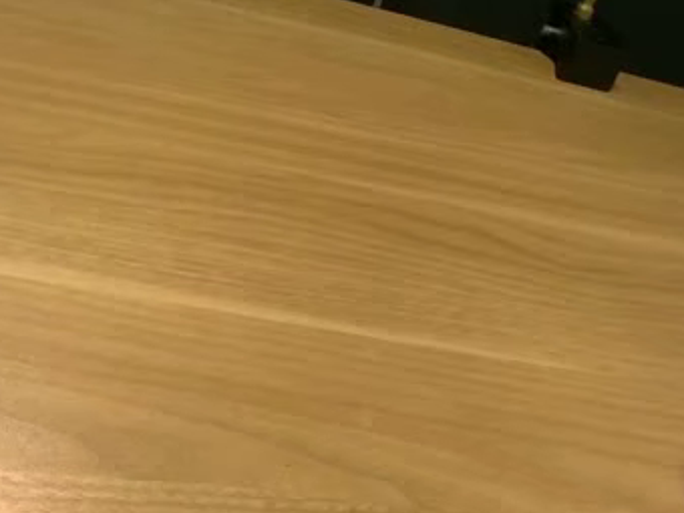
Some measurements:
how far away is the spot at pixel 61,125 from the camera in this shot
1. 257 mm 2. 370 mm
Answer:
2. 370 mm
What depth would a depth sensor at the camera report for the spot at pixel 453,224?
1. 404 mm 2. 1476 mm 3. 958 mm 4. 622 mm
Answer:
1. 404 mm
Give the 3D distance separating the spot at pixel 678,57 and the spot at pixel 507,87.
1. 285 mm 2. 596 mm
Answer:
1. 285 mm
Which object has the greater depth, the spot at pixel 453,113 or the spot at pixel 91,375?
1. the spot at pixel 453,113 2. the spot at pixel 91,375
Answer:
1. the spot at pixel 453,113
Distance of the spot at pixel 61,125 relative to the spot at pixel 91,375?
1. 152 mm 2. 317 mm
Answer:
1. 152 mm
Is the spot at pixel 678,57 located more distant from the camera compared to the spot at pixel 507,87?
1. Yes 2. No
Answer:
1. Yes
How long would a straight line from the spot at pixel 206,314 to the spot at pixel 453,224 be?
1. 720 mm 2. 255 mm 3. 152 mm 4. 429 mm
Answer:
3. 152 mm
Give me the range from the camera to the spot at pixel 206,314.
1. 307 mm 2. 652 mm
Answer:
1. 307 mm
